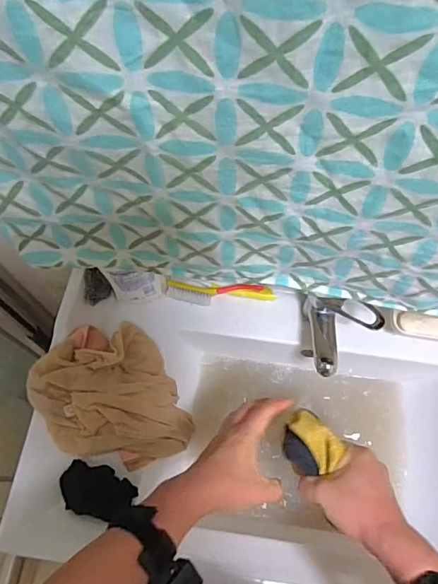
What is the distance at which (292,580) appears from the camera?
1.927ft

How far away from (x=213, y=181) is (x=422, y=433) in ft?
2.015

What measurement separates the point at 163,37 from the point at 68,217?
0.198 meters

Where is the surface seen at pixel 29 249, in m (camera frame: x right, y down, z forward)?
(-0.177, -0.039, 0.410)

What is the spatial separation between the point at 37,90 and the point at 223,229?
0.555 feet

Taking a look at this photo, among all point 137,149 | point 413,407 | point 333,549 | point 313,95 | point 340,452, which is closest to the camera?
point 313,95

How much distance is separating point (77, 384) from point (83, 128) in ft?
1.552

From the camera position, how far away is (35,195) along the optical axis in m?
0.358

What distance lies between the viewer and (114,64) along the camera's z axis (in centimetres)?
23.9

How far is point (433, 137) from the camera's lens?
0.815 feet

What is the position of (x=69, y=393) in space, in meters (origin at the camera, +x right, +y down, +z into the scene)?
(-0.224, 0.152, 0.659)

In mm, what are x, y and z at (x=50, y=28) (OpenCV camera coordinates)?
(-84, -132, 220)

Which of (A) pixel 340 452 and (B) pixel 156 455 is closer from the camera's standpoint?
(A) pixel 340 452

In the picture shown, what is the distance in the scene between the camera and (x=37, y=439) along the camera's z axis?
25.10 inches

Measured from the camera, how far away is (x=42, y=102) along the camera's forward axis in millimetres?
264

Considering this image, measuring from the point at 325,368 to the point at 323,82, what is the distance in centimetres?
45.0

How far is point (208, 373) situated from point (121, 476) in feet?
0.796

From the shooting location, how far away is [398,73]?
22.2 centimetres

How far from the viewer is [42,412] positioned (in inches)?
25.35

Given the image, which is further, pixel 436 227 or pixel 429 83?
pixel 436 227

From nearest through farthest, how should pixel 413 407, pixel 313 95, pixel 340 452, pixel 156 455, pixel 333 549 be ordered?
pixel 313 95 → pixel 340 452 → pixel 333 549 → pixel 156 455 → pixel 413 407

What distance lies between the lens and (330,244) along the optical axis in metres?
0.358

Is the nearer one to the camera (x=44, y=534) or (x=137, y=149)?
(x=137, y=149)
